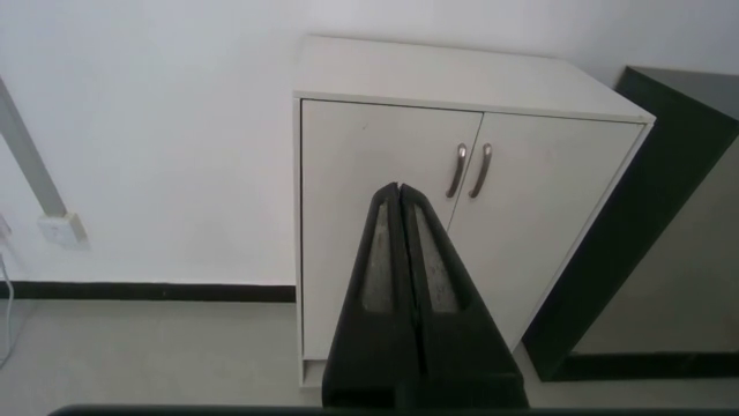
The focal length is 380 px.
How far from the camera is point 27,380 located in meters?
0.89

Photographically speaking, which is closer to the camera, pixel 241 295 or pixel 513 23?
pixel 513 23

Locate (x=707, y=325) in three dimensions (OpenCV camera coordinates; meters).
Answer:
(0.821, 0.273, 0.912)

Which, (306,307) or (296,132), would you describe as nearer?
(296,132)

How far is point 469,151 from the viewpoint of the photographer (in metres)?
0.53

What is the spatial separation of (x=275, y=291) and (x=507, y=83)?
0.81 meters

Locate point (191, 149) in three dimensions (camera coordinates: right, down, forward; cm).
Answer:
(-37.4, -13.3, 79.8)

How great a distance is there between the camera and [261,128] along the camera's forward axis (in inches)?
30.80

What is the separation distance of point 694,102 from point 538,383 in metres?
0.77

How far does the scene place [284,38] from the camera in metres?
0.68

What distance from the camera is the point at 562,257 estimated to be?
0.69 m

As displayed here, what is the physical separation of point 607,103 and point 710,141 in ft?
0.64

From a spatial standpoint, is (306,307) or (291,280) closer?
(306,307)

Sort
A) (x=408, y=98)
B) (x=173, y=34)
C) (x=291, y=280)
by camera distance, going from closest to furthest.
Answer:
(x=408, y=98) → (x=173, y=34) → (x=291, y=280)

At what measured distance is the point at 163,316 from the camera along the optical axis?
1024 millimetres

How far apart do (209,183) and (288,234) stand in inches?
8.77

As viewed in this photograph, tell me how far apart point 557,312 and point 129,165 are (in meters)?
1.05

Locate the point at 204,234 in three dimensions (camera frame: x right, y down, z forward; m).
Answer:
(-0.405, 0.053, 0.940)

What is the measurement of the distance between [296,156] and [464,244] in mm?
327

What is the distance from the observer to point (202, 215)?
905 mm

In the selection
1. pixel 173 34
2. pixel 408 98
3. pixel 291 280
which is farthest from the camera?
pixel 291 280

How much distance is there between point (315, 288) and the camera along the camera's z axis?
0.67 meters

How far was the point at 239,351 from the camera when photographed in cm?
98.0
